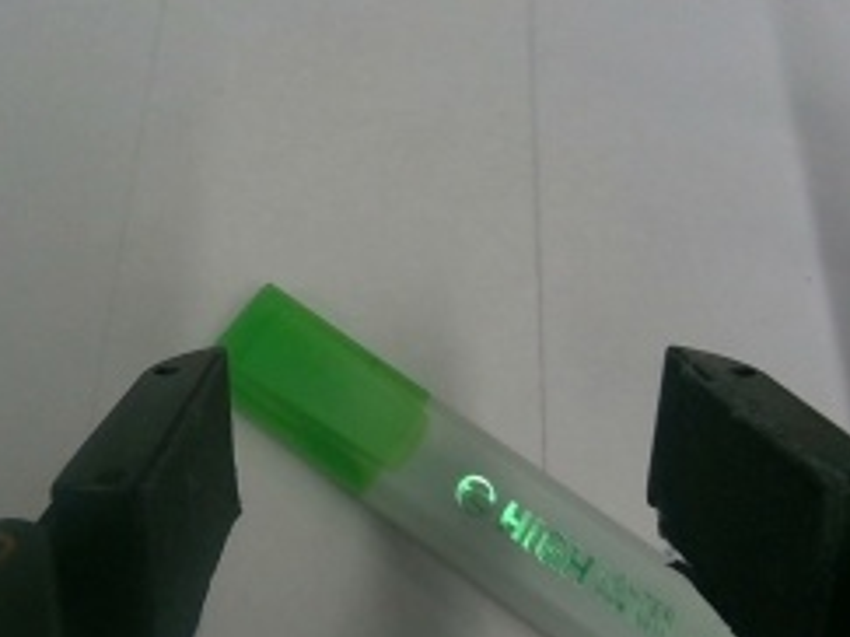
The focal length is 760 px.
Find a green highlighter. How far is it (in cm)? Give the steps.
Location: (477, 526)
Endpoints: (459, 566), (531, 466)
Size in pixels = sqrt((531 - 459)**2 + (566 - 466)**2) = 123 px
Real size ~ 2.3 cm
Depth = focal length * real size / size in pixels = 760 * 2.3 / 123 = 14.2 cm
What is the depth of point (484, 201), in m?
0.177
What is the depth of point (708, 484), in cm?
8.7
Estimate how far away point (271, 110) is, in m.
0.177
